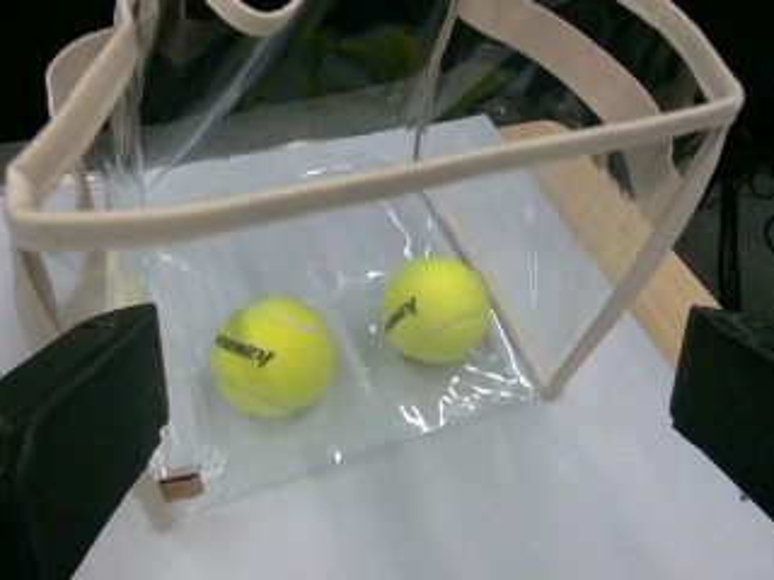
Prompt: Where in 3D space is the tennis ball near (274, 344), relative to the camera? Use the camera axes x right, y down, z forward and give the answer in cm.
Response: [-5.1, 2.8, 27.0]

